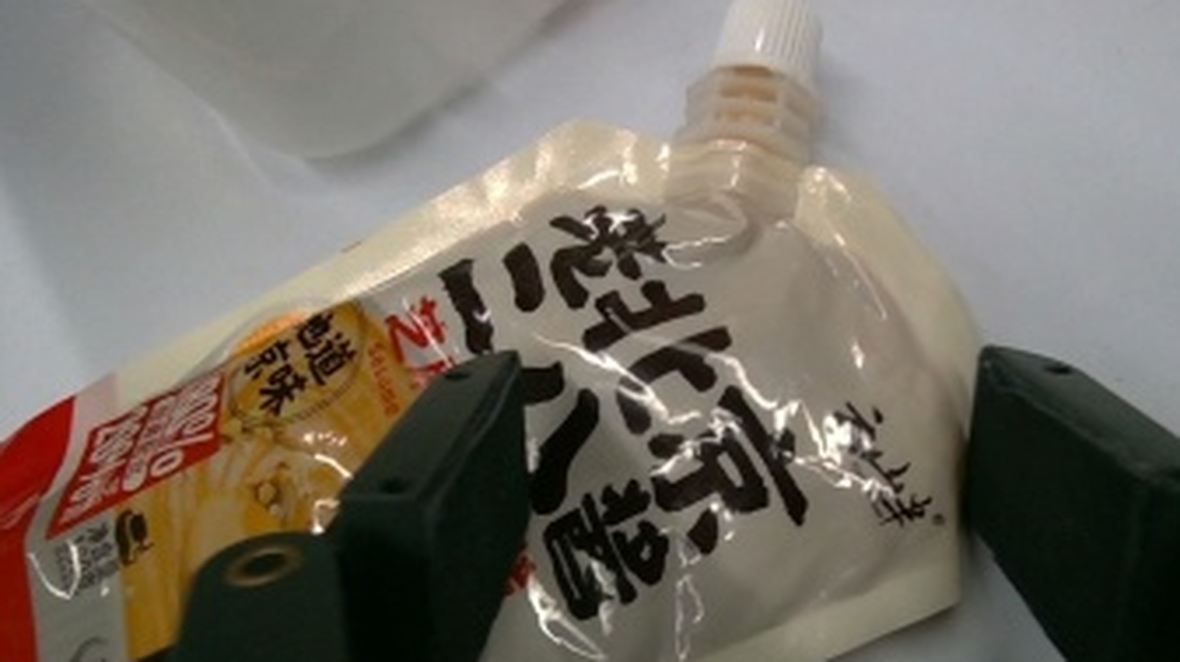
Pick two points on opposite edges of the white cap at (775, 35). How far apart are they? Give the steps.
Actual span ~ 1.6 cm
Edges: (727, 23), (818, 47)
Span in pixels = sqrt((818 - 727)**2 + (47 - 23)**2) = 94 px
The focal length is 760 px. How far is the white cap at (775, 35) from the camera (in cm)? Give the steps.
Distance = focal length * actual span / span in pixels = 760 * 1.6 / 94 = 12.9 cm
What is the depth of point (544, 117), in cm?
14.6
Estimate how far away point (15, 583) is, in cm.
11.3
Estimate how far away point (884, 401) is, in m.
0.102
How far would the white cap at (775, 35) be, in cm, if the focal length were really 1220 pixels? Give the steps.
Distance = focal length * actual span / span in pixels = 1220 * 1.6 / 94 = 20.8 cm
